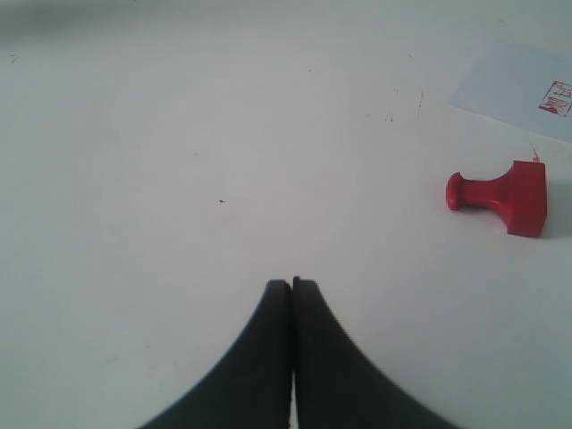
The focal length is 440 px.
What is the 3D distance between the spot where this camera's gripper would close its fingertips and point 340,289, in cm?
12.3

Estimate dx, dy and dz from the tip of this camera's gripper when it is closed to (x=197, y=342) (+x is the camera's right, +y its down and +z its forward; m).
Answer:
(-0.045, 0.042, 0.102)

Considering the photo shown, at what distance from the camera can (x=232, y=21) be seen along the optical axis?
1.459ft

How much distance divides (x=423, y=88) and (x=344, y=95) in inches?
2.47

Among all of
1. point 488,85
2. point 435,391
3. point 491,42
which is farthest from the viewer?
point 491,42

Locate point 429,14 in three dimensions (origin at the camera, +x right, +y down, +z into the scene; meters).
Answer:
(0.141, -0.175, 0.432)

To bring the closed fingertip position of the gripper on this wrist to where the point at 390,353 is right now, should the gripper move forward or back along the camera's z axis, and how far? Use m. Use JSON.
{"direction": "forward", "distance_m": 0.094}

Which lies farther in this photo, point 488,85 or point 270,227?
point 488,85

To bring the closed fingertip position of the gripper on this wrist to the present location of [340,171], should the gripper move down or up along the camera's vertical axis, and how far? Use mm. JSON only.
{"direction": "up", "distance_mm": 48}

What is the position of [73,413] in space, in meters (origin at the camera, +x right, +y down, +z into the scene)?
(-0.096, 0.099, 0.202)

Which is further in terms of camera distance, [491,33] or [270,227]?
[491,33]

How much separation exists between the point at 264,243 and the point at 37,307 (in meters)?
0.127

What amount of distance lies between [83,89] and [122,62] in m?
0.048

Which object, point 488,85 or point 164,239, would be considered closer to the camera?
point 164,239

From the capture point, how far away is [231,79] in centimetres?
37.5

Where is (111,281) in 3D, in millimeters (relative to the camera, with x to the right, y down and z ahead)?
(-97, 49, 248)

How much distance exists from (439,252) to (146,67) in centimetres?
29.4

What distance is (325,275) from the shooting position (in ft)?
0.799

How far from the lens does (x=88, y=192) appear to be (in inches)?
11.61

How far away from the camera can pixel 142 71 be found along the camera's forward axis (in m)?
0.390

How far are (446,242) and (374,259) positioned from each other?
0.142ft

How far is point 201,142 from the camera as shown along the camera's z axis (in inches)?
12.72

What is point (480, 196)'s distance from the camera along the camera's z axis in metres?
0.263

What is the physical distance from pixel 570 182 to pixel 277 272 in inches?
7.61

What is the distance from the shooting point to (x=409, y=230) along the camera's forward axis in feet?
0.858

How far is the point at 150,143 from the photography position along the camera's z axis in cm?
32.5

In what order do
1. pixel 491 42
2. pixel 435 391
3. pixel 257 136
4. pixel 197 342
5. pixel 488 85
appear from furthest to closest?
pixel 491 42, pixel 488 85, pixel 257 136, pixel 197 342, pixel 435 391
